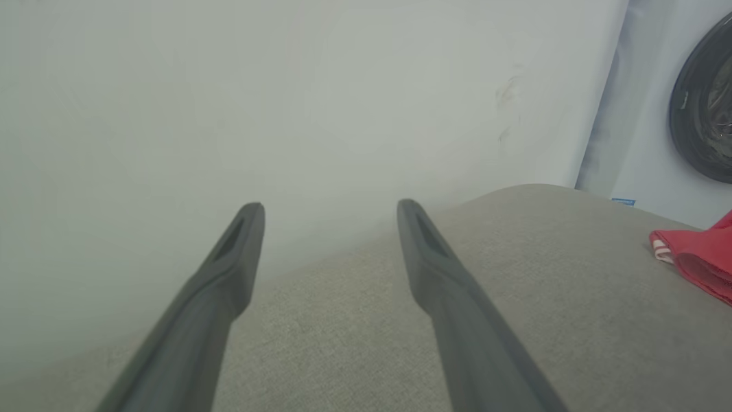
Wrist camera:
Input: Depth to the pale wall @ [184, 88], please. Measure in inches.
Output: I'd estimate 13.3 inches.
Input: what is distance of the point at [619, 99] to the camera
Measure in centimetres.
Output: 92.9 centimetres.
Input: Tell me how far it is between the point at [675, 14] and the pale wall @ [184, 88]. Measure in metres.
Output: Around 1.067 metres.
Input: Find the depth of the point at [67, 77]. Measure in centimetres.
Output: Approximately 27.6 centimetres.
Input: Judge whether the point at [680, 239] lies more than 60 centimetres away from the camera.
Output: no
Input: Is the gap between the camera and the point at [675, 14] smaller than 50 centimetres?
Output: no
